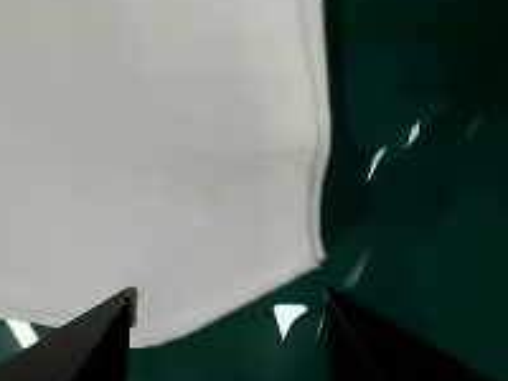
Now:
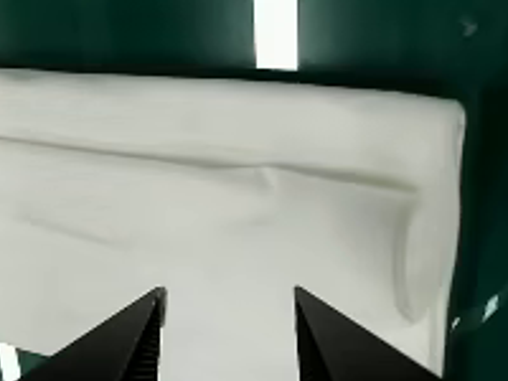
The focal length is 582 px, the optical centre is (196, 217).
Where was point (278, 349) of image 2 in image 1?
out of view
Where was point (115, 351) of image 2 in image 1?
on the gripper
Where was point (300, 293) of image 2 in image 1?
on the gripper
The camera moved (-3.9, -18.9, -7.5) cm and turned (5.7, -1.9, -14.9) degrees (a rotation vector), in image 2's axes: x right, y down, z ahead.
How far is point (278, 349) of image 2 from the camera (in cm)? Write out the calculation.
Match in image 1: out of view, so can't triangulate
Depth by eye ≈ 26.9 cm
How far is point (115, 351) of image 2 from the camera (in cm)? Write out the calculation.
Match in image 1: it moves with the camera, so can't triangulate
Depth by eye ≈ 12.4 cm
